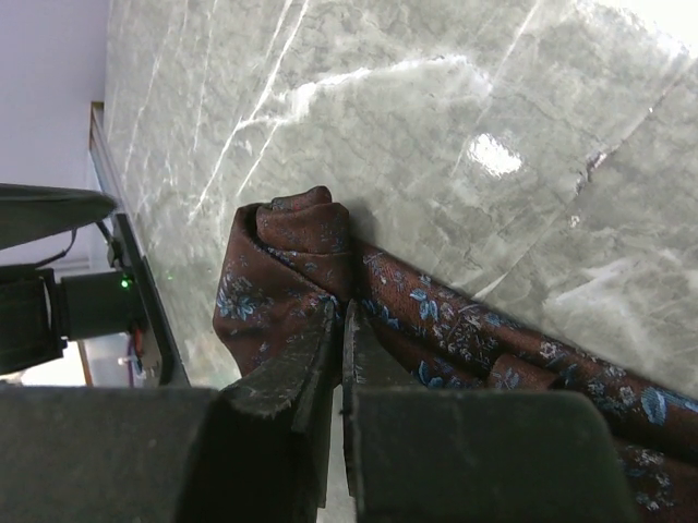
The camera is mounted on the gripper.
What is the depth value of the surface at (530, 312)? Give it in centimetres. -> 10.9
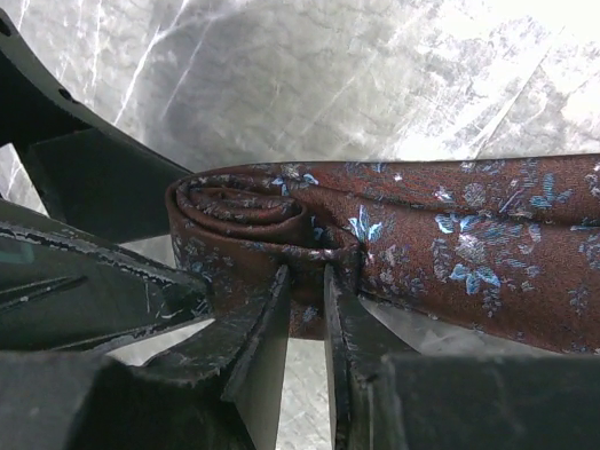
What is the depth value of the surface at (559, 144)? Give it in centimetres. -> 11.0
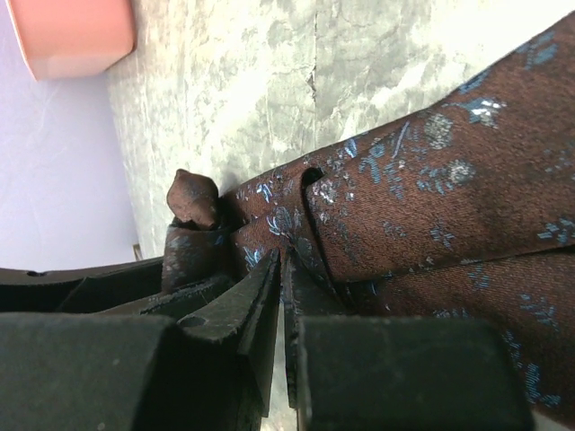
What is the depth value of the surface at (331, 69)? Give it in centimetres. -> 11.2
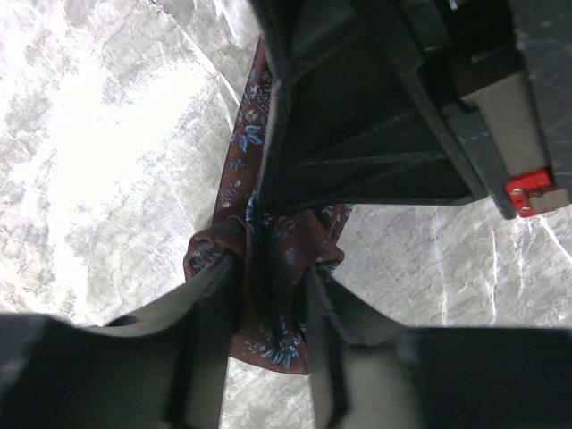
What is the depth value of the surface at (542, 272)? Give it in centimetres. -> 19.2
